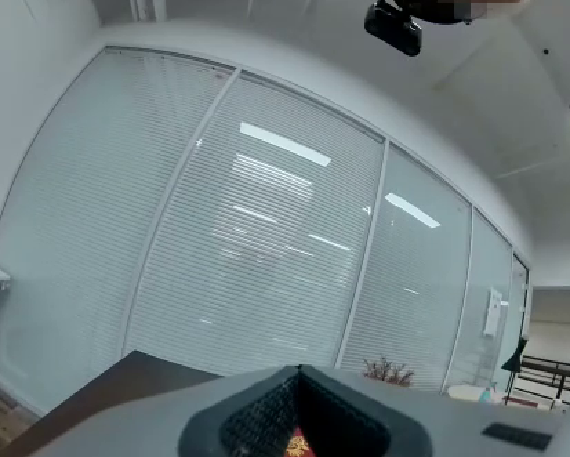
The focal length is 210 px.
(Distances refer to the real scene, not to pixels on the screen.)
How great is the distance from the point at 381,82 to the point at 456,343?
2.24 m

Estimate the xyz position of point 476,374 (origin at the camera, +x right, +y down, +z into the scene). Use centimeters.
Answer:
(186.9, 133.6, 122.4)

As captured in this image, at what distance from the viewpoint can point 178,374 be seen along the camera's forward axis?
0.64m

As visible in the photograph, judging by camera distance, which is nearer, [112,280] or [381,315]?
[112,280]

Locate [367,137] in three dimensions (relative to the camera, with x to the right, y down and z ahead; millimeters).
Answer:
(543, -627, 1322)

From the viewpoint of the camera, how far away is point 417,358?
3.520 ft

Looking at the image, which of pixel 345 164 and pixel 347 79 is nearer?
pixel 345 164

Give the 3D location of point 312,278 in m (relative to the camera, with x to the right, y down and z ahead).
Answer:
(0.138, 0.247, 1.012)

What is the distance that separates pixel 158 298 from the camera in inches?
32.37

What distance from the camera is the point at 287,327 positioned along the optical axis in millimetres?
926

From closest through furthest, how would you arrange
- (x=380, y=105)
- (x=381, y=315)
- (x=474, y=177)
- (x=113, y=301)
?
1. (x=113, y=301)
2. (x=381, y=315)
3. (x=380, y=105)
4. (x=474, y=177)

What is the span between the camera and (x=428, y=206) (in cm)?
134.9

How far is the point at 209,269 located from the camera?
90.6 centimetres

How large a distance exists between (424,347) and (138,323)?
1.71 m

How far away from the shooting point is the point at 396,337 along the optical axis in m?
1.06

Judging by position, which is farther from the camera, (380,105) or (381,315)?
(380,105)

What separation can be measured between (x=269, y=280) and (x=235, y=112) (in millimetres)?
938

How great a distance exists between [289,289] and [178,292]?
1.685 ft

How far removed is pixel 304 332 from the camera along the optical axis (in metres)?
0.94

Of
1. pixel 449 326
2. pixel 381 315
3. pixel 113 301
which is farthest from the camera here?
pixel 449 326

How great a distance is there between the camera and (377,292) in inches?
42.77

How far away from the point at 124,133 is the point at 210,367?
49.89 inches

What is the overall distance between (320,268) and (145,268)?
84.0cm
